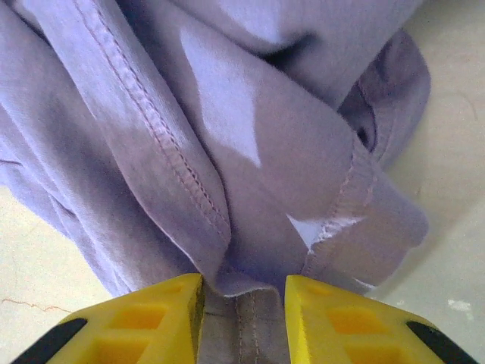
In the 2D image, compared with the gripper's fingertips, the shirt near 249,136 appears higher.
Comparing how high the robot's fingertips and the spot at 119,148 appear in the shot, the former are lower.
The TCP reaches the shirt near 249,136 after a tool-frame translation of 0 cm to the right, 5 cm up and 0 cm forward.
